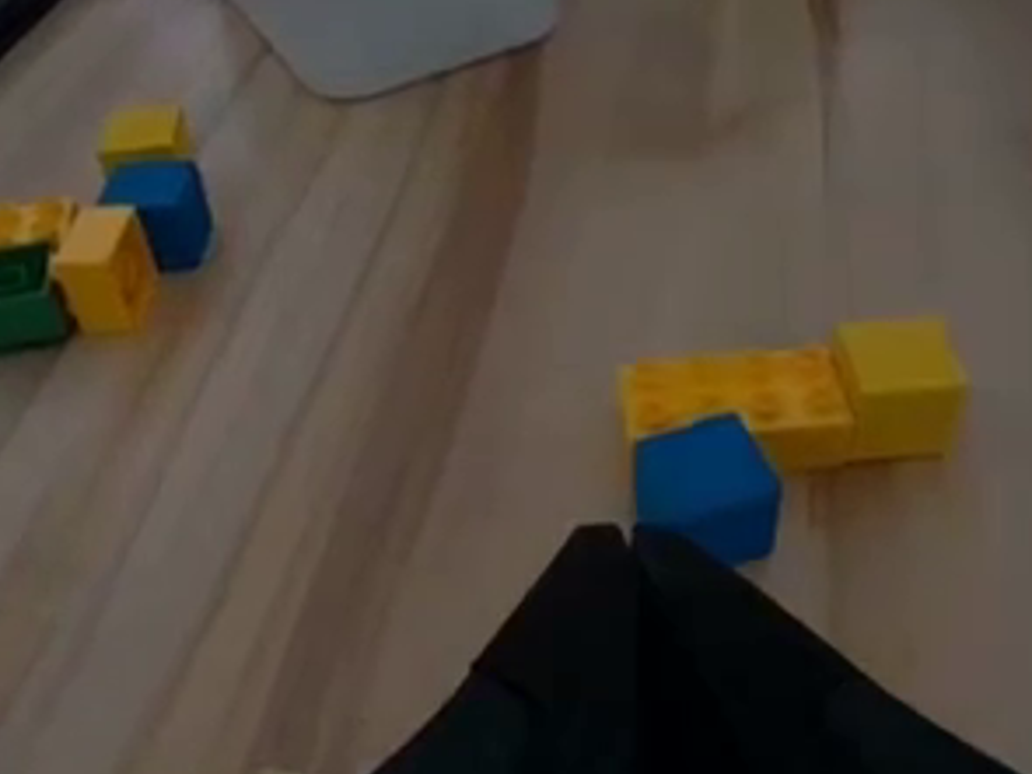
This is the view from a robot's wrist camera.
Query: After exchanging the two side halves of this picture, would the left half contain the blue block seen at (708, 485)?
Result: yes
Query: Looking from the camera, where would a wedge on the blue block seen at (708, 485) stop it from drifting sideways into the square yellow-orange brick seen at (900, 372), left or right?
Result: right
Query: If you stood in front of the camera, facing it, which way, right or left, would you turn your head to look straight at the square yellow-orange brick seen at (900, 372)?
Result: left
